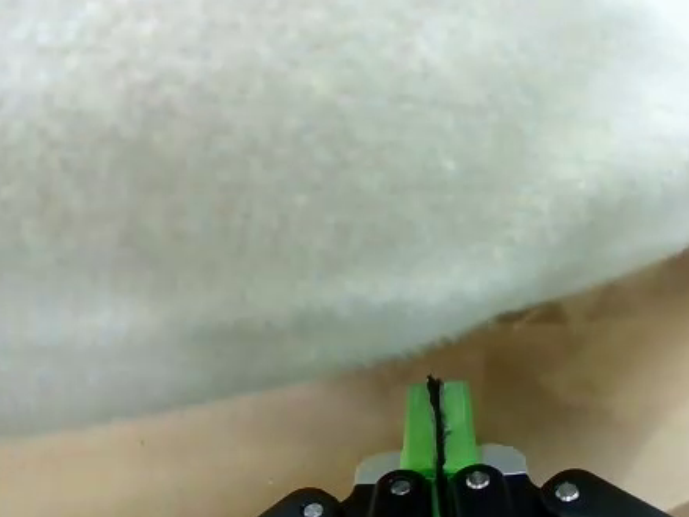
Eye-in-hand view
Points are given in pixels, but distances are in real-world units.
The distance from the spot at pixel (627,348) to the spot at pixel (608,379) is 1.6 centimetres.
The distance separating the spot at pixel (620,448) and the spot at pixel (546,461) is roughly 2.5 centimetres.
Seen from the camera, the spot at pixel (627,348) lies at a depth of 18.1 centimetres.
